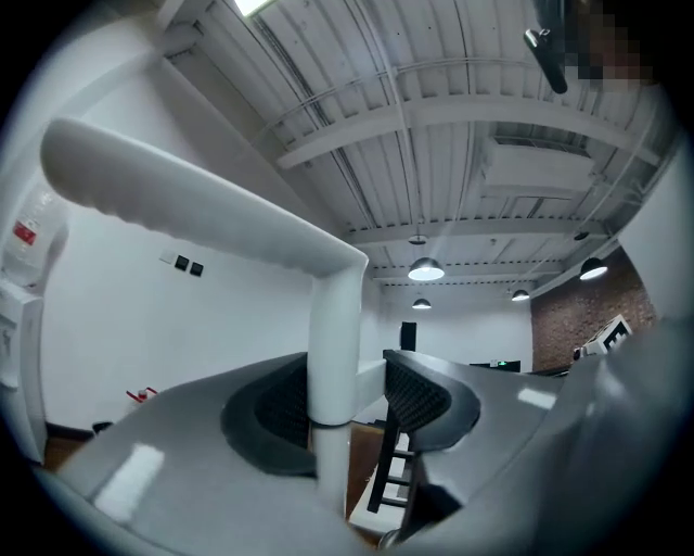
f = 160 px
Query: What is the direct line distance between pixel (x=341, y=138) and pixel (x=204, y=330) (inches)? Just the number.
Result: 78.8
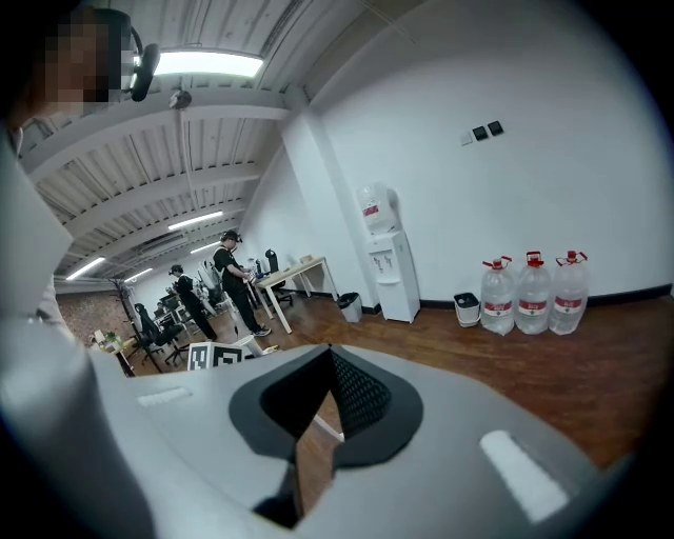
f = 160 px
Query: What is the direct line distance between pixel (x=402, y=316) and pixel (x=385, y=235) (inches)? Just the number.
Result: 31.4
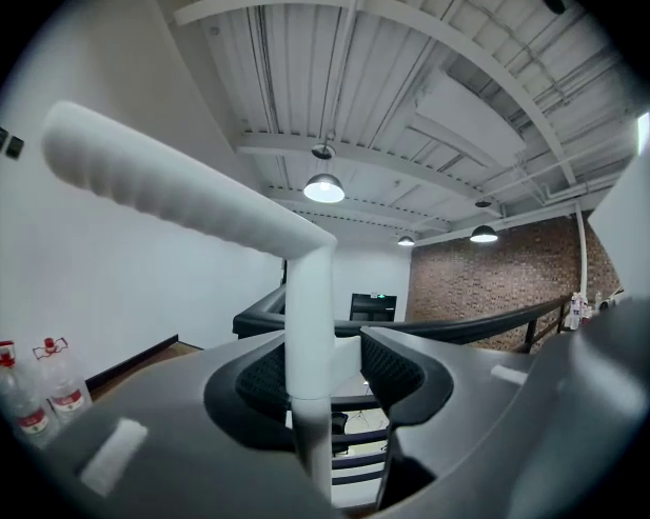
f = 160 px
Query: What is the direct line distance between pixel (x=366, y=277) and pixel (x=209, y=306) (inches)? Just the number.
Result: 206.8
